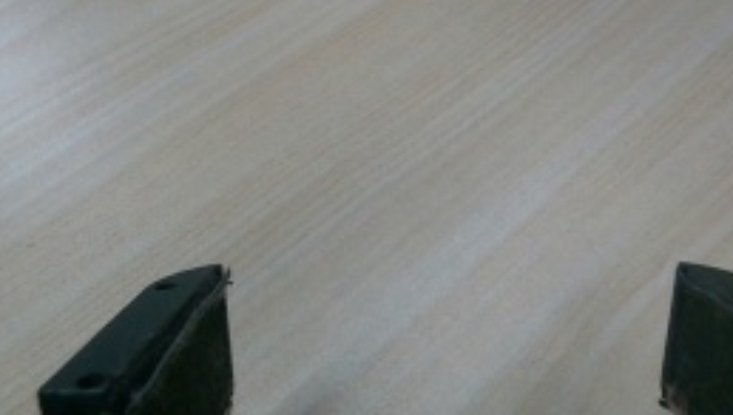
The camera is separated from pixel [240, 274] by 13.3 cm.
The camera is separated from pixel [697, 228] by 13.2 cm.
The camera is separated from pixel [4, 328] by 12.9 cm.
The camera is separated from pixel [606, 234] by 13.4 cm.
The camera is separated from pixel [322, 328] by 12.5 cm.
The camera is separated from pixel [495, 55] by 16.9 cm.
Looking through the camera, pixel [455, 95] is about 16.1 cm away.
